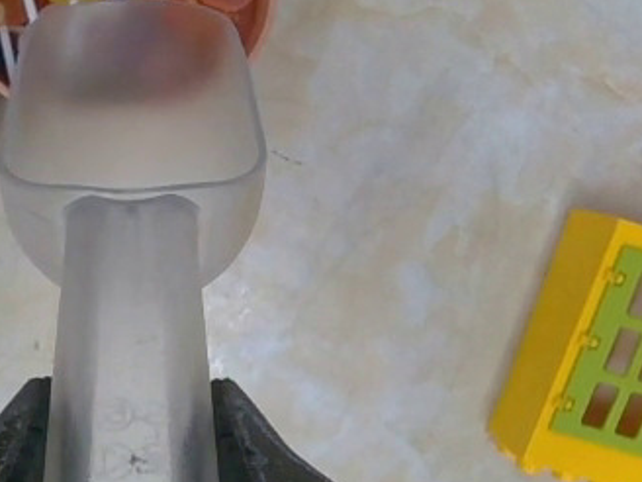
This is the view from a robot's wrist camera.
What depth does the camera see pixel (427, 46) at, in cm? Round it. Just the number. 33
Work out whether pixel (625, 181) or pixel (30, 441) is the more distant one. pixel (625, 181)
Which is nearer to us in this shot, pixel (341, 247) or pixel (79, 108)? pixel (79, 108)
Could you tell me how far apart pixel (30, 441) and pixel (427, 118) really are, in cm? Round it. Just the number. 26
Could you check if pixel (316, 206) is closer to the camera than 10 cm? Nope
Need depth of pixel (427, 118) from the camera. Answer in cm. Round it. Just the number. 34
